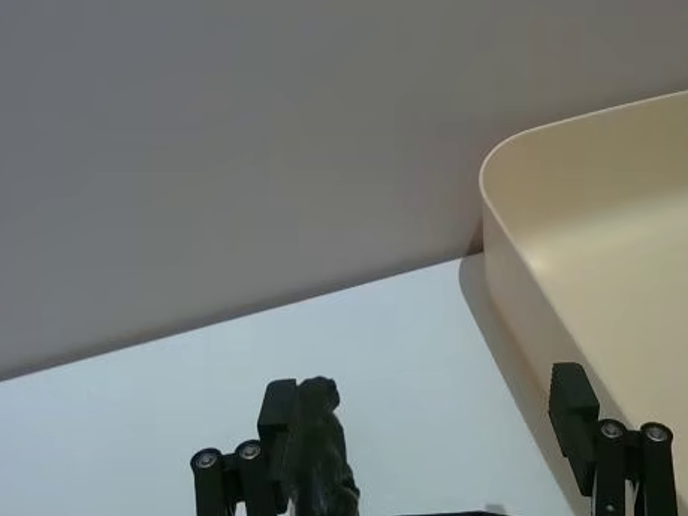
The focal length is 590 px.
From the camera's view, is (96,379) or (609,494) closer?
(609,494)

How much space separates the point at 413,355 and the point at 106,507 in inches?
6.33

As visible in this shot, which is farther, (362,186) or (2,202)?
(362,186)

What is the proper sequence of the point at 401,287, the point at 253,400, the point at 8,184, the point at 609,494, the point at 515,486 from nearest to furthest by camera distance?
the point at 609,494, the point at 515,486, the point at 8,184, the point at 253,400, the point at 401,287

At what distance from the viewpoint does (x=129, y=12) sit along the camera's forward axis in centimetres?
23.9

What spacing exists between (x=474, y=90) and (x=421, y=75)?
0.032m

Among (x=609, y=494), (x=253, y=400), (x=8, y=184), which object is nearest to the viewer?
(x=609, y=494)

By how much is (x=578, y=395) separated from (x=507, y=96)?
194mm

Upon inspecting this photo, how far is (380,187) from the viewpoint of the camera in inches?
12.82

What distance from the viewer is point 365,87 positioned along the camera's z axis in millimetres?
284

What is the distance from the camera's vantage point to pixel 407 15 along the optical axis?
10.45 inches

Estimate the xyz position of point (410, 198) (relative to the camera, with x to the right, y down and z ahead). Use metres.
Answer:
(0.038, -0.034, 0.335)

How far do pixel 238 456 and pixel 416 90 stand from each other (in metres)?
0.202

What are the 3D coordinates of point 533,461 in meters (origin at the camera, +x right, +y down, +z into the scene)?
(0.086, 0.093, 0.260)

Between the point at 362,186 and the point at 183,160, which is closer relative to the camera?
the point at 183,160

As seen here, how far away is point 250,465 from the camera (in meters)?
0.150

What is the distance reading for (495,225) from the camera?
26.6cm

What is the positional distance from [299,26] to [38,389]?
227 mm

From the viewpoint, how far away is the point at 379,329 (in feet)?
1.080

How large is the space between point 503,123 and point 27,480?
29.4cm

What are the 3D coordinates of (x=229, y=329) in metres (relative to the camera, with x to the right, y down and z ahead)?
(-0.065, 0.041, 0.344)

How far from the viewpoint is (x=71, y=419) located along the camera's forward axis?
1.001 ft

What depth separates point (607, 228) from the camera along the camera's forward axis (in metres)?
0.347
